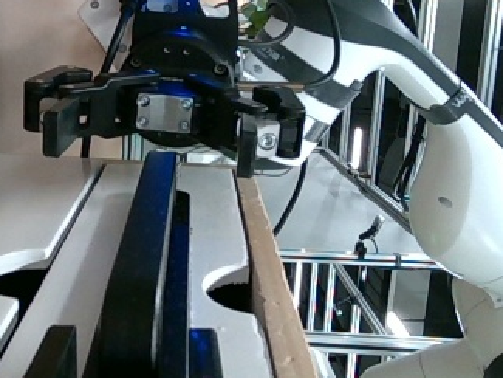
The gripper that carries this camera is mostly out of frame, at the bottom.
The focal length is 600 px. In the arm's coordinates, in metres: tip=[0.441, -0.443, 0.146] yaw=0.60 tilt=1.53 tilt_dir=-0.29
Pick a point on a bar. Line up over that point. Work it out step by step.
Bar: pixel (140, 267)
Spot straight below the gripper: (129, 360)
Offset right in the picture ≈ 0.020 m
Offset up in the picture ≈ 0.018 m
Picture right, in the arm's axes = (cos(yaw), sin(yaw)) = (cos(0.60), sin(0.60)) = (0.825, 0.565)
Picture up, in the arm's axes = (-sin(yaw), cos(yaw)) = (-0.565, 0.825)
Move = offset right · picture right + offset up · picture up = 0.020 · (0.825, 0.565) + 0.018 · (-0.565, 0.825) = (0.006, 0.026) m
Target = tip + move = (0.441, -0.443) + (0.006, 0.026) = (0.447, -0.417) m
Distance to move = √(0.006² + 0.026²) = 0.027 m
Lined up already (within 0.02 m)? 0.027 ≥ 0.02, so no
